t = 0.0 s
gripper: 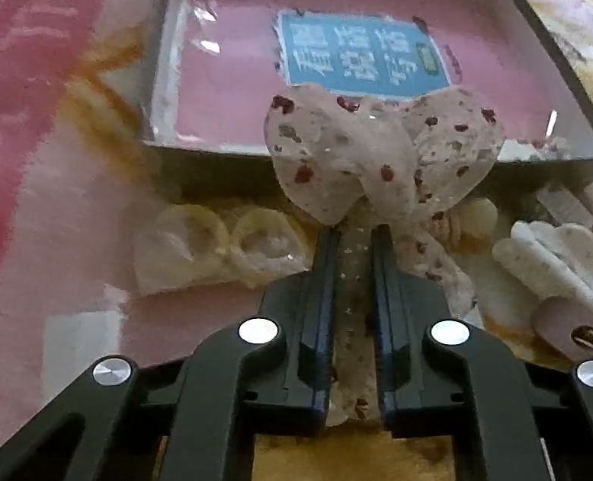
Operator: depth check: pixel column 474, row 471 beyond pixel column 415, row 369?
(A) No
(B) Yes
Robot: (A)
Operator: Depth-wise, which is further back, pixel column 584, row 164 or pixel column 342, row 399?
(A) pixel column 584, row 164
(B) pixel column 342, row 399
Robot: (A)
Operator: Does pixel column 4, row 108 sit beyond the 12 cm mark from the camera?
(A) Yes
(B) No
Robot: (A)
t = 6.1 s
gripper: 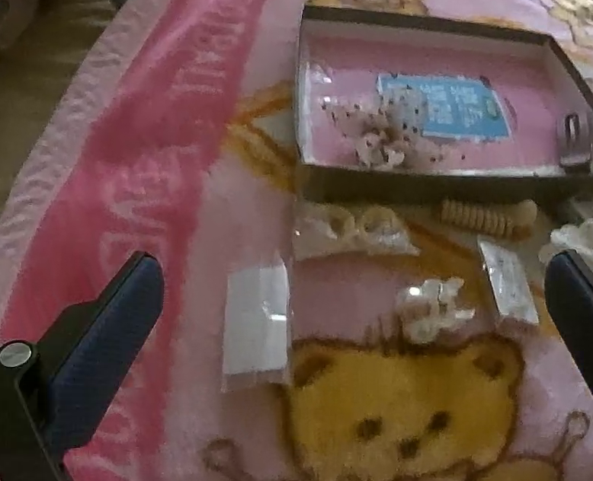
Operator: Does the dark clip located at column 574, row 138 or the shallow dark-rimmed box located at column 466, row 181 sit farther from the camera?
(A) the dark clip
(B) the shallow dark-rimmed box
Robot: (A)
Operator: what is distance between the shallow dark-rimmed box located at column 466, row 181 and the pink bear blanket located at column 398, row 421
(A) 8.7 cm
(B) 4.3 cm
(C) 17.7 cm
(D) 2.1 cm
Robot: (C)
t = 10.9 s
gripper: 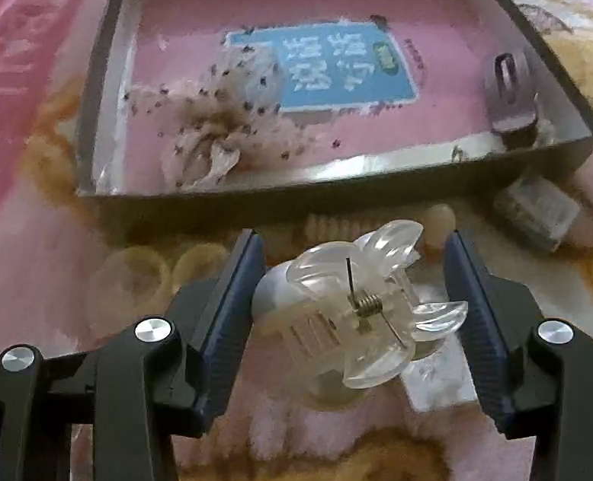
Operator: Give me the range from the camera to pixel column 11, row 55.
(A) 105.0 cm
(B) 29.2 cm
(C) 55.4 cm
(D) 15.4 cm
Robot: (B)
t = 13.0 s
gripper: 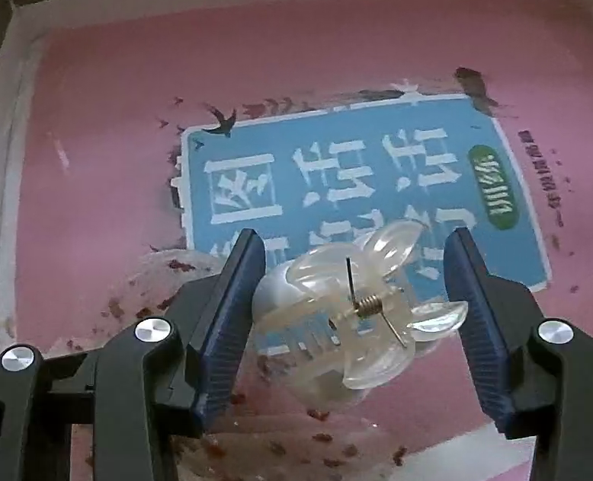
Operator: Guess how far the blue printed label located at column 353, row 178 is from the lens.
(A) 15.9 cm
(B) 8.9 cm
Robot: (A)
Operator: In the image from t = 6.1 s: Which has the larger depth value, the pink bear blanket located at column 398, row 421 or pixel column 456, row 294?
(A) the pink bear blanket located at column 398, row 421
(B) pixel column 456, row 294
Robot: (B)
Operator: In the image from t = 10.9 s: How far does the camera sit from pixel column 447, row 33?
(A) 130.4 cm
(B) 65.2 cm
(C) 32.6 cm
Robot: (C)
